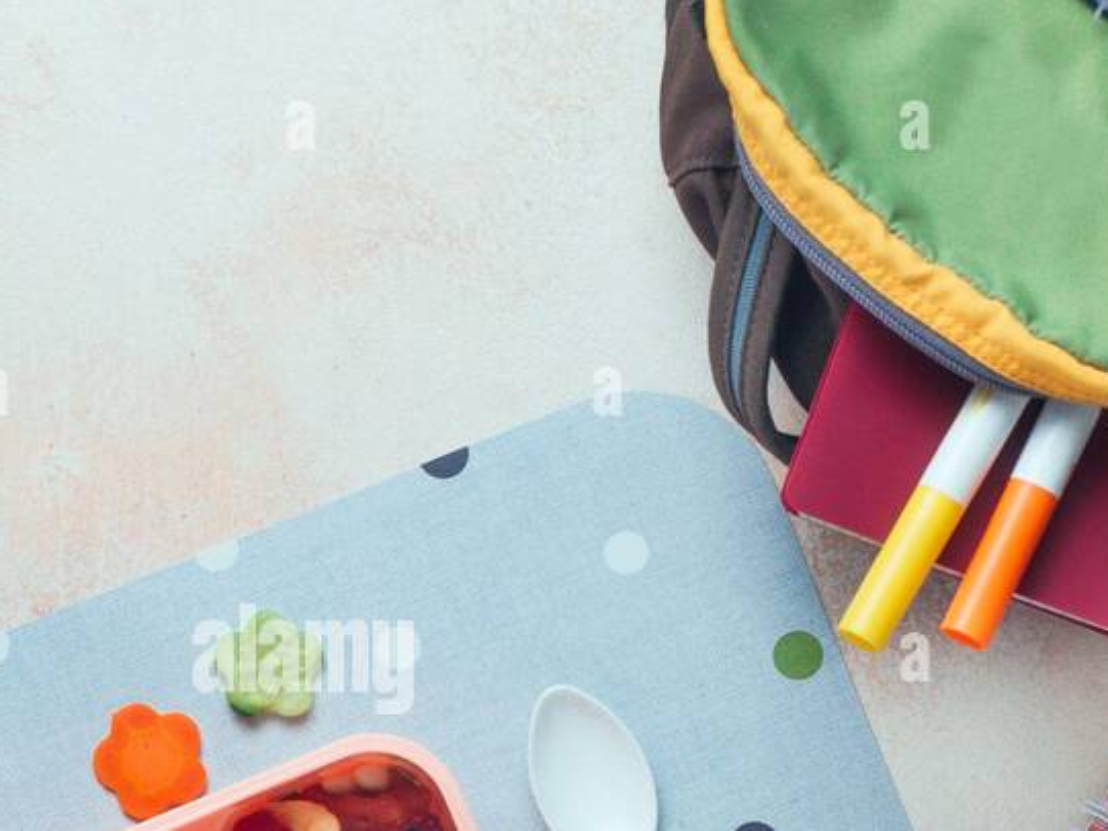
- Grasp planning: width of the yellow marker at pixel (930, 514)? [centimetres] Return JSON.
- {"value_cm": 1.4}
- will need to grip the orange marker at pixel (1018, 520), how wide is it
[centimetres] Return JSON.
- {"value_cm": 1.3}
- Depth estimate for the yellow marker at pixel (930, 514), please. [centimetres] Return JSON.
- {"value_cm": 81.1}
